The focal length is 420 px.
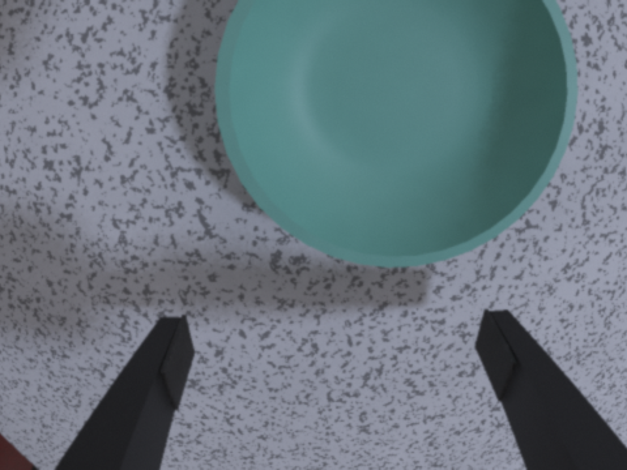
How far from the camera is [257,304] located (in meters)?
0.130

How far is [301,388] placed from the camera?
0.148m

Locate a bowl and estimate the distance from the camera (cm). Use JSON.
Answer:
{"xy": [396, 119], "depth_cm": 9.9}

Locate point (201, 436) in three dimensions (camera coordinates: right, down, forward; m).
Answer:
(-0.048, 0.086, 0.163)

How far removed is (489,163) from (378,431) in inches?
4.68

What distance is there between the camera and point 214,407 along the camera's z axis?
0.504 ft

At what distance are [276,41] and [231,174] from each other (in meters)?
0.038

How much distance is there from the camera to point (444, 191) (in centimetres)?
10.4

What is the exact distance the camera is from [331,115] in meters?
0.099

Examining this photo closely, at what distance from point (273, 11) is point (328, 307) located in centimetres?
8.7

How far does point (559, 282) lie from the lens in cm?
12.7

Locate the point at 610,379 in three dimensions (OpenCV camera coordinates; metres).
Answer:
(0.138, 0.068, 0.155)

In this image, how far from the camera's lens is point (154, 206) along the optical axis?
11.4cm

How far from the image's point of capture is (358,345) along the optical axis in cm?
13.8

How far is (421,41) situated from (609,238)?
0.094 m
